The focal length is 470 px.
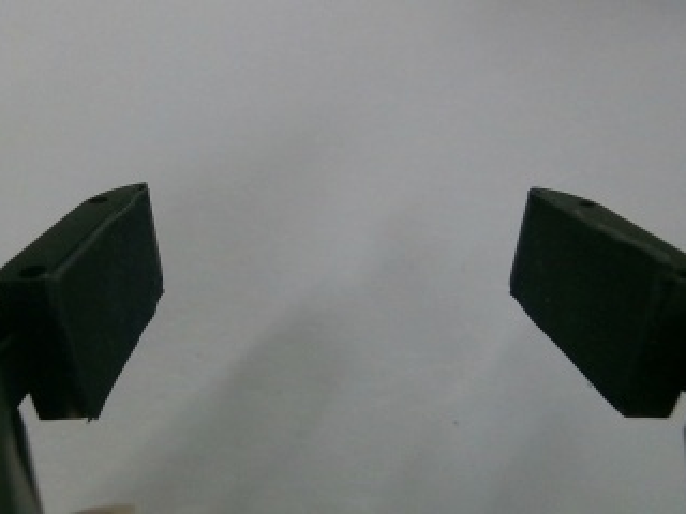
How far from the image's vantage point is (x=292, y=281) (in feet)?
0.497

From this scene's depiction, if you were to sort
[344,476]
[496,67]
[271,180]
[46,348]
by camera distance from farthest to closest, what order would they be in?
[496,67] > [271,180] > [344,476] > [46,348]

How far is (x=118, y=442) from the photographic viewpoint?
126mm

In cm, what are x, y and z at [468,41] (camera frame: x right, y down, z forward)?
(5.4, -9.4, 20.5)

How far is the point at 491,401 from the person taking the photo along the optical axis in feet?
0.449

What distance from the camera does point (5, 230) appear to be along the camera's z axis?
0.510 ft

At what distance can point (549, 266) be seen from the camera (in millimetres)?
94

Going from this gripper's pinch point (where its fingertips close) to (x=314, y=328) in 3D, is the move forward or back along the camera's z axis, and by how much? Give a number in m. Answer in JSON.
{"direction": "forward", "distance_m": 0.037}

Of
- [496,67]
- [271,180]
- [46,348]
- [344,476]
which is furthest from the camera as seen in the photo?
[496,67]

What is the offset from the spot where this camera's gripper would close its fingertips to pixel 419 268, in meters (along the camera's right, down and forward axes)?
(0.028, 0.008, 0.048)

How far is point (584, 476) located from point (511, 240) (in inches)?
2.87

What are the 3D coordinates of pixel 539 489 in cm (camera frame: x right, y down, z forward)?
(5.2, 6.2, 12.7)

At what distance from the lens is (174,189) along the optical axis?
0.166m

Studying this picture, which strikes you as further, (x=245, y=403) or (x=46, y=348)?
(x=245, y=403)

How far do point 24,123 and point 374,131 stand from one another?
140 mm

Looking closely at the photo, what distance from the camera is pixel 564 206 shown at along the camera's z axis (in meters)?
0.091

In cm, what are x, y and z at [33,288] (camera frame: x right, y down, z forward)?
(-4.5, 0.4, 6.4)

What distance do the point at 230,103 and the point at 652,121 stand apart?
0.166 meters

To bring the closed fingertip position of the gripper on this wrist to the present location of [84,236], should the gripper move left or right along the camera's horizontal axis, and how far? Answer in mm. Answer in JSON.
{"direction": "left", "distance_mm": 40}

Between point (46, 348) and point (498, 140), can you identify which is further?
point (498, 140)

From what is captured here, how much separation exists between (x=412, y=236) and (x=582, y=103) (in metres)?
0.094

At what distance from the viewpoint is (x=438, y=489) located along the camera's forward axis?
4.94 inches

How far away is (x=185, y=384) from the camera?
0.442 feet

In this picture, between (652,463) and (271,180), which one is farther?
(271,180)

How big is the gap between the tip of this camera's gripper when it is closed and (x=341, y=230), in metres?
0.053

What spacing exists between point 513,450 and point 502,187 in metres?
0.089

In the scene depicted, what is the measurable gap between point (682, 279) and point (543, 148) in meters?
0.120
